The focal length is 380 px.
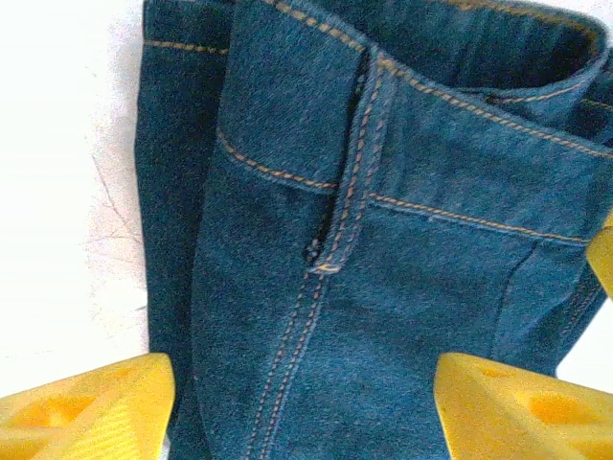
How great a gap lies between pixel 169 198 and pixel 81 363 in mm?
83

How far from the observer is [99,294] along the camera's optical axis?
0.482ft

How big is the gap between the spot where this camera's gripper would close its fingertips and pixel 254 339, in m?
0.036

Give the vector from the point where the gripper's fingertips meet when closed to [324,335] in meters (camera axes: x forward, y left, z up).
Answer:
(0.040, -0.007, -0.002)

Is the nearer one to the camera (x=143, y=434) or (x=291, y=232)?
(x=143, y=434)

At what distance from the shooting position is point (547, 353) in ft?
0.614

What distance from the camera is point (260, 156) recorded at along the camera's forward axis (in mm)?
106

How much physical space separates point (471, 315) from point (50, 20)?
18.4 centimetres

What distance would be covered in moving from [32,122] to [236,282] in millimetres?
84

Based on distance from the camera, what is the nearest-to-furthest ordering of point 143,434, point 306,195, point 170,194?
point 143,434, point 306,195, point 170,194

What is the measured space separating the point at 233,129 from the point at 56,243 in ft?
0.273

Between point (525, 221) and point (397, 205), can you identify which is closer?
point (397, 205)

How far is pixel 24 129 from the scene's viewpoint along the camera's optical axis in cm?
12.0

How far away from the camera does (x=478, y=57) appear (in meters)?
0.136

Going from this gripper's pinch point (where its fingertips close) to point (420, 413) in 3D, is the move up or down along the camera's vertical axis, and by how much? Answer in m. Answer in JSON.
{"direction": "down", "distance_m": 0.043}

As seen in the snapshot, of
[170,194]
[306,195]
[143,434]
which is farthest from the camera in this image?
[170,194]

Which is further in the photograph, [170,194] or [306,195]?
[170,194]

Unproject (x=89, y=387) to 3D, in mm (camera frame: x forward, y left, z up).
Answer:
(72, 41, -30)

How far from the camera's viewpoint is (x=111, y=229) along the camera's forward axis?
0.458 ft

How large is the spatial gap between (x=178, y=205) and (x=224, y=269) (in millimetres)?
32

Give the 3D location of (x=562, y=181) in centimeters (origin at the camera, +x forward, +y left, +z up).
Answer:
(14.1, -9.9, 1.9)

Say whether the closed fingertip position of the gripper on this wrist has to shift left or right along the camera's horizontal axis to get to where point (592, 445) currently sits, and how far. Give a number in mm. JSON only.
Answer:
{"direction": "right", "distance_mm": 44}

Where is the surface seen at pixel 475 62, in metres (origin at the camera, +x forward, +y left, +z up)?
(0.137, -0.064, 0.062)

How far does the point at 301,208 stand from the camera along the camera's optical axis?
11.3cm

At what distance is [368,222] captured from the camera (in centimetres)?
12.2

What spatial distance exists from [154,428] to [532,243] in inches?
5.86

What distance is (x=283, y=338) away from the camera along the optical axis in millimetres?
127
